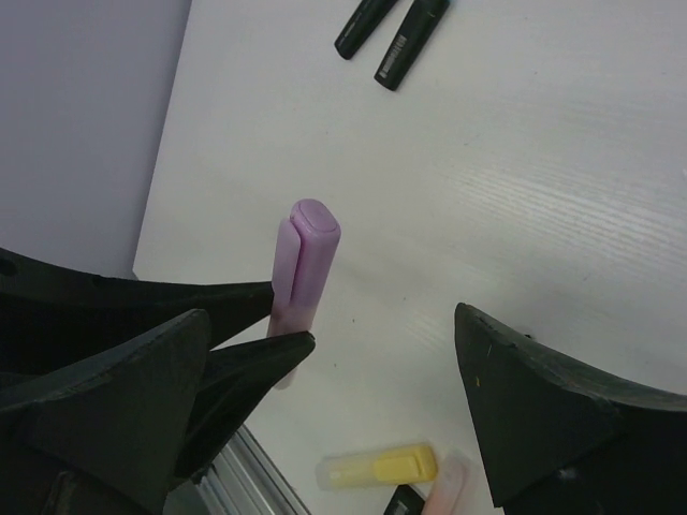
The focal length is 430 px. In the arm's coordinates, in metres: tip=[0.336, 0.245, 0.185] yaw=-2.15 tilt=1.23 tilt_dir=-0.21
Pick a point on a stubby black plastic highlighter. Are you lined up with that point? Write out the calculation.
Stubby black plastic highlighter: at (406, 56)
Going straight down, the gripper lands at: (519, 325)
Error right in the image ~ -0.058 m
Error up in the image ~ 0.206 m
Image right, in the arm's axes = (cos(yaw), sin(yaw)) = (cos(-2.15), sin(-2.15)) = (-0.547, -0.837)
Image up, in the arm's axes = (-sin(yaw), cos(yaw)) = (0.837, -0.547)
Move = error right * image right + error up * image up = -0.058 * (-0.547, -0.837) + 0.206 * (0.837, -0.547) = (0.204, -0.064) m
New position = tip + move = (0.336, 0.245) + (0.204, -0.064) = (0.540, 0.181) m
Length of the move = sqrt(0.204**2 + (-0.064)**2) = 0.214 m
Lined up (within 0.02 m)? 0.214 >= 0.02, so no
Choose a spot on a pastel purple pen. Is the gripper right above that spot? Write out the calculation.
Pastel purple pen: at (308, 236)
Going straight down, the gripper lands at: (519, 325)
Error right in the image ~ -0.011 m
Error up in the image ~ 0.031 m
Image right, in the arm's axes = (cos(yaw), sin(yaw)) = (cos(-2.15), sin(-2.15)) = (-0.547, -0.837)
Image up, in the arm's axes = (-sin(yaw), cos(yaw)) = (0.837, -0.547)
Move = error right * image right + error up * image up = -0.011 * (-0.547, -0.837) + 0.031 * (0.837, -0.547) = (0.032, -0.008) m
New position = tip + move = (0.336, 0.245) + (0.032, -0.008) = (0.368, 0.237) m
Length of the move = sqrt(0.032**2 + (-0.008)**2) = 0.033 m
Lined up (within 0.02 m)? 0.033 >= 0.02, so no
